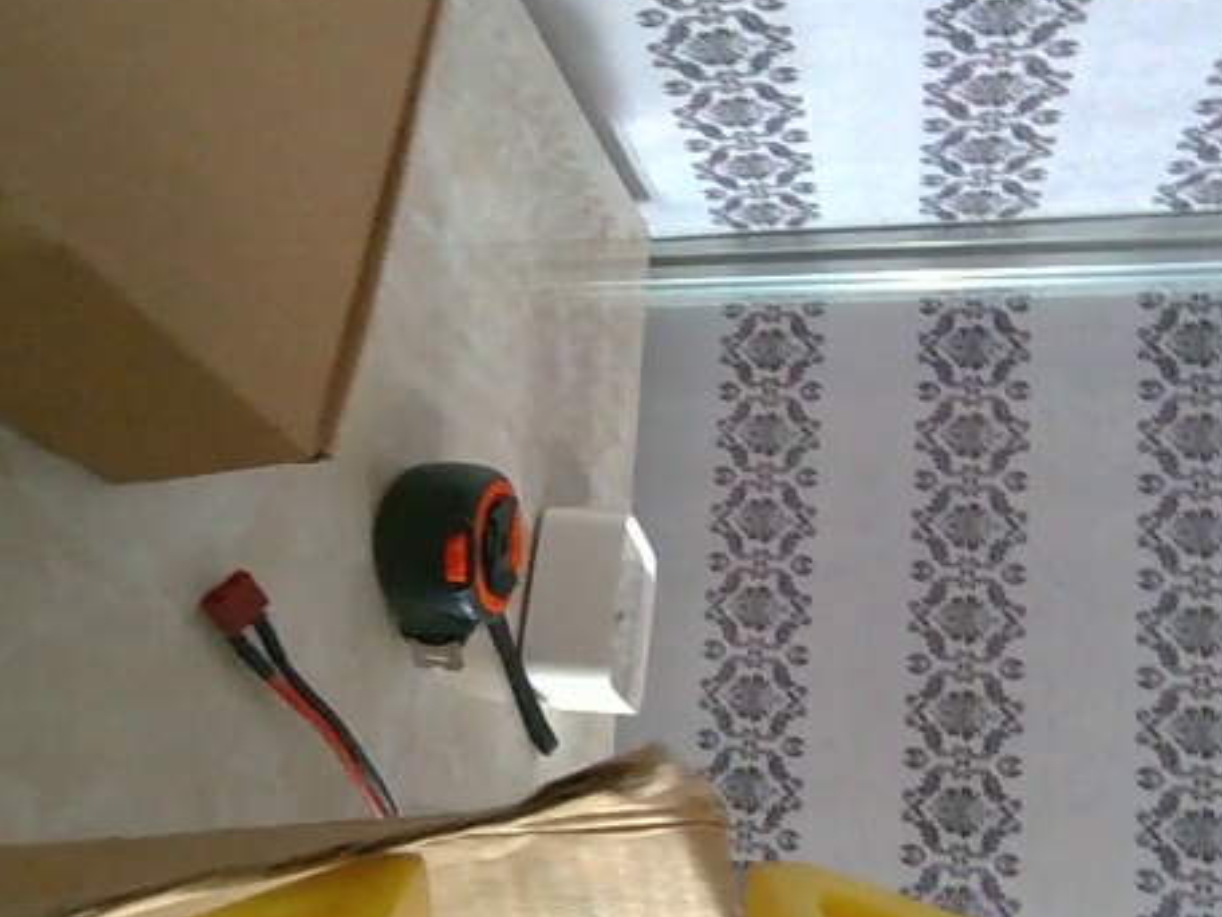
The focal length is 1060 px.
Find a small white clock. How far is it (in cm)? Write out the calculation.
Pixel: (585, 612)
Opposite edges: (580, 710), (598, 510)
Apparent size = √((598 - 580)² + (710 - 510)²) = 201 px
Real size ≈ 9.4 cm
Depth = focal length · real size / apparent size = 1060 · 9.4 / 201 = 49.6 cm
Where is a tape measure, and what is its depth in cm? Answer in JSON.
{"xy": [451, 559], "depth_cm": 33.1}
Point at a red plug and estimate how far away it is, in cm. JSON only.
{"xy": [237, 599], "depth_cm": 26.0}
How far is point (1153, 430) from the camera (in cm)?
65.4
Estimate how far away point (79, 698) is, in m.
0.221
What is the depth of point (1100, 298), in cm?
67.6
